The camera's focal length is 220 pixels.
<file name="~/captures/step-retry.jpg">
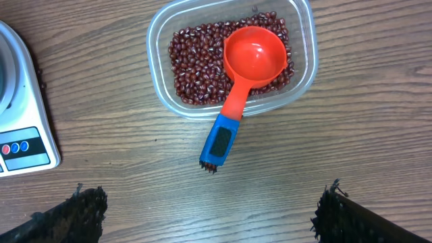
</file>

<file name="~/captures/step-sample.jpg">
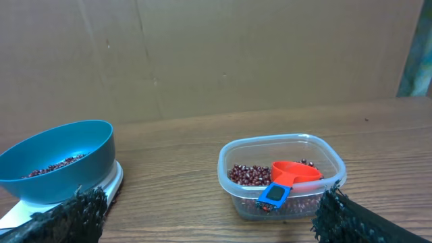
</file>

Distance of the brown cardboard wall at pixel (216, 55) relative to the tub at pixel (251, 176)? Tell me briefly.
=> Roughly 0.350m.
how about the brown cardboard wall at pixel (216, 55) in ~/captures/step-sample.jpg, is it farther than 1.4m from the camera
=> No.
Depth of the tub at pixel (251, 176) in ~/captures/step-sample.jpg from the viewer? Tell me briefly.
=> Roughly 0.337m from the viewpoint.
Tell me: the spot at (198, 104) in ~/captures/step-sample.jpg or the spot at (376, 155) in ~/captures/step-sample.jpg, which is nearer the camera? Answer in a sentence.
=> That's the spot at (376, 155) in ~/captures/step-sample.jpg.
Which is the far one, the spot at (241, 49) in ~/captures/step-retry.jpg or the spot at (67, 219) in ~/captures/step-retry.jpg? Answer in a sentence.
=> That's the spot at (241, 49) in ~/captures/step-retry.jpg.
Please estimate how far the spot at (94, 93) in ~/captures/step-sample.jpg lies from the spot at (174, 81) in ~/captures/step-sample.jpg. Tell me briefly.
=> Around 0.237m, point to point.
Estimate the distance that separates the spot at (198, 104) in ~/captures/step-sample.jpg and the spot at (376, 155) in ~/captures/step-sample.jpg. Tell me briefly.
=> Roughly 0.429m in a straight line.
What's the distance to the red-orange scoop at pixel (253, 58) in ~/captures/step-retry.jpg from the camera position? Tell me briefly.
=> Approximately 0.241m.
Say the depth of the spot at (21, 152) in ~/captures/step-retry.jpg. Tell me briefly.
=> Depth: 0.301m.
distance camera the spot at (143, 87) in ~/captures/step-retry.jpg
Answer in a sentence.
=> I'd say 0.295m.
